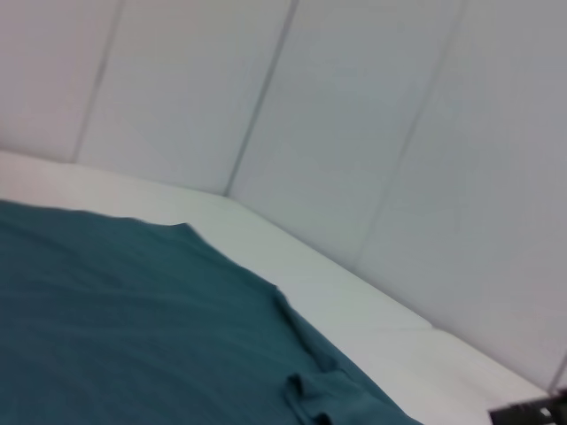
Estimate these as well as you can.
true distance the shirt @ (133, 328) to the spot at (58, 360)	9 centimeters.
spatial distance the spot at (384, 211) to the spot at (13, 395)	78 centimeters.
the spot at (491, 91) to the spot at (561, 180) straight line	19 centimeters.
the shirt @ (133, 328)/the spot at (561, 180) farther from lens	The spot at (561, 180).
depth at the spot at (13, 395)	33 centimeters.
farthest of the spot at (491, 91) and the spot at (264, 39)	The spot at (264, 39).
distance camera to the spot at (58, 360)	38 centimeters.
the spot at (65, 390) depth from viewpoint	35 centimeters.
